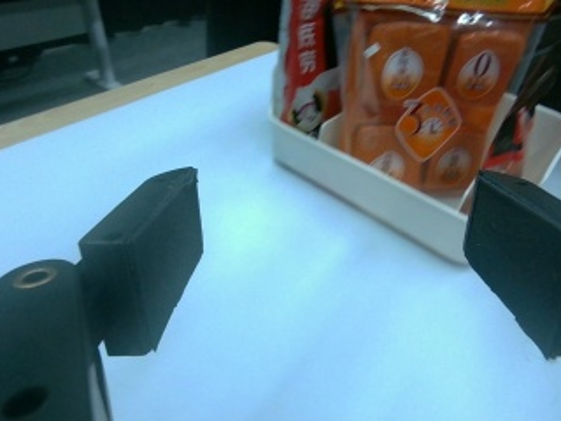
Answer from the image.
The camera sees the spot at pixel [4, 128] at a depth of 406 millimetres.
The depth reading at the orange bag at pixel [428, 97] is 291 millimetres.
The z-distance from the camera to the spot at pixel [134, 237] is 73 millimetres.
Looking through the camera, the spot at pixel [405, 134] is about 304 millimetres away.
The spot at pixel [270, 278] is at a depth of 276 millimetres.
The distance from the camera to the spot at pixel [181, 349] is 232 millimetres.
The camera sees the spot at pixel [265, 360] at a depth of 230 millimetres.
